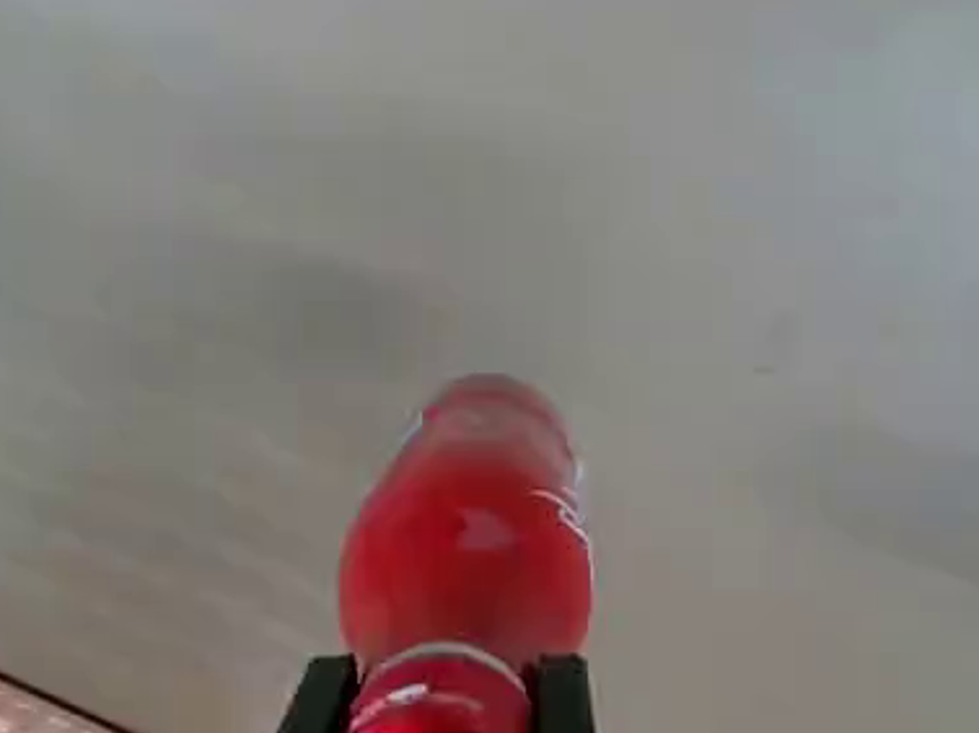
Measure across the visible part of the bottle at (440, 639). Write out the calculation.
Actual span ≈ 4.1 cm
Opposite edges: (346, 638), (582, 643)
Span in pixels = √((582 - 346)² + (643 - 638)²) = 236 px
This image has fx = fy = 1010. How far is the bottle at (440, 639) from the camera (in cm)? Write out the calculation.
Distance = focal length · actual span / span in pixels = 1010 · 4.1 / 236 = 17.5 cm
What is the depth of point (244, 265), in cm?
52.5
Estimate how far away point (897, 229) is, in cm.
46.9
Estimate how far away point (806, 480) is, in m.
0.500
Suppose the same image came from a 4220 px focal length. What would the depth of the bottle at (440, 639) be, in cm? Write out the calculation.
Distance = focal length · actual span / span in pixels = 4220 · 4.1 / 236 = 73.3 cm
